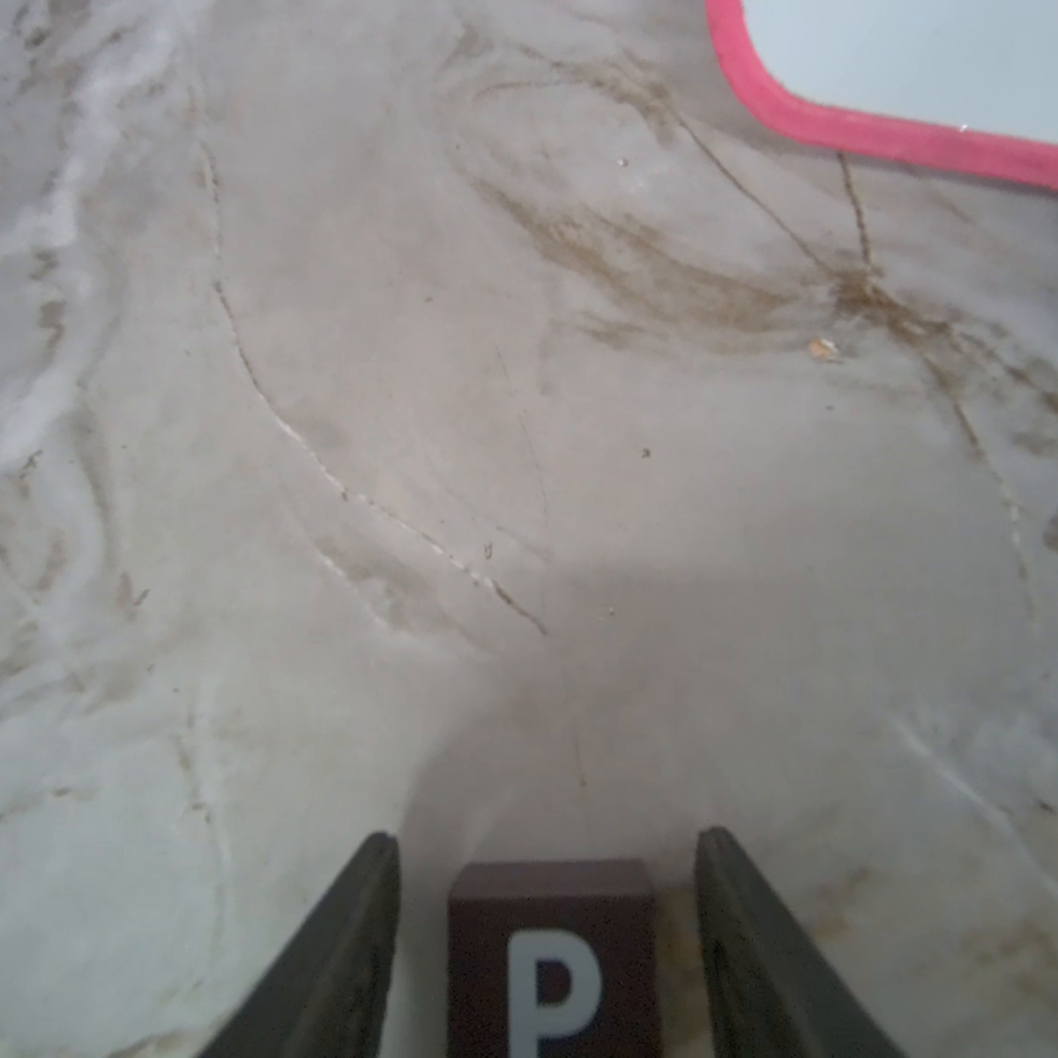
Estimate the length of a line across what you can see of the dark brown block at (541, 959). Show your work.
True size: about 2.8 cm
Opposite edges: (449, 959), (653, 959)
Size in the image = 653 - 449 = 204 px
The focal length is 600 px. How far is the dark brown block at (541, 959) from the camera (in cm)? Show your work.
Depth = focal length * true size / size in the image = 600 * 2.8 / 204 = 8.2 cm
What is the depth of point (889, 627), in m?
0.11
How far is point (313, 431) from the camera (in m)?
0.12
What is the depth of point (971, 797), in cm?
10.0
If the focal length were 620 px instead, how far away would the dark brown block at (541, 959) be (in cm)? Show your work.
Depth = focal length * true size / size in the image = 620 * 2.8 / 204 = 8.5 cm
